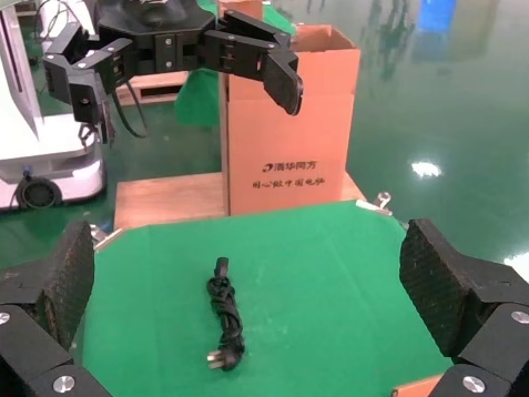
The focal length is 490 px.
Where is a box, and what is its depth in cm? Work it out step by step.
Location: (283, 150)
Edges: (224, 122), (352, 115)
Span in pixels = √((352 − 224)² + (122 − 115)²) = 128 px
Real span ≈ 40.6 cm
Depth = focal length × real span / span in pixels = 490 × 40.6 / 128 = 155.4 cm
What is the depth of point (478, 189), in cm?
204.8
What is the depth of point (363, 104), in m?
2.770
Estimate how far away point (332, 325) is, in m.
0.725
